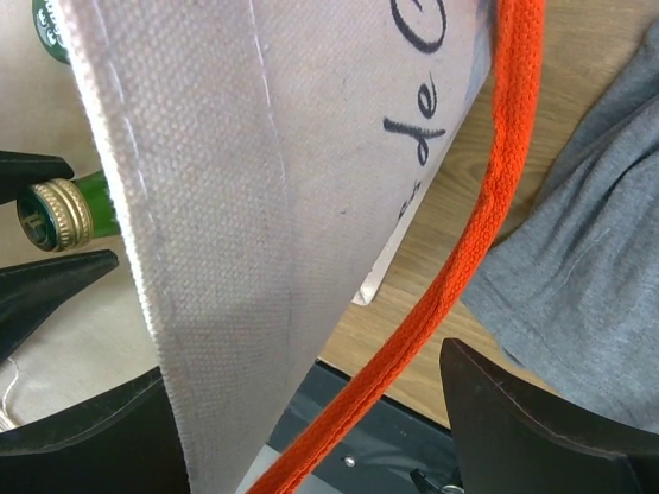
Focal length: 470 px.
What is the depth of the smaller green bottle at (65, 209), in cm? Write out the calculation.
Physical size ~ 2.7 cm
Edges: (57, 178), (75, 247)
Size in the image = sqrt((75 - 57)**2 + (247 - 178)**2) = 71 px
Depth = focal length * physical size / size in the image = 470 * 2.7 / 71 = 17.9 cm
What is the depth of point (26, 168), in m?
0.177
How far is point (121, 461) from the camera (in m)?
0.085
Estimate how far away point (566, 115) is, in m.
0.242
